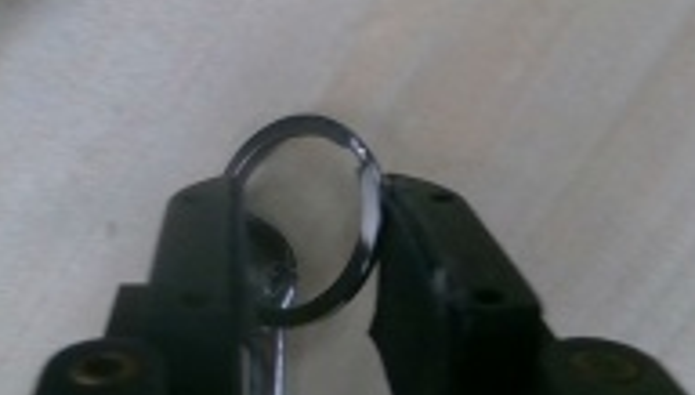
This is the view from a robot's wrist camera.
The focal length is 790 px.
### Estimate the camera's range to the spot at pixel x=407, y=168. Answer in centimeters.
12.3 cm

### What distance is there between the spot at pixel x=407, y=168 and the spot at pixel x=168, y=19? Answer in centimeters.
4.3 cm

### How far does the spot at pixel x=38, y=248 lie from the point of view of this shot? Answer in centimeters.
11.7 cm

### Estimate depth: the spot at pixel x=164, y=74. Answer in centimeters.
11.7 cm

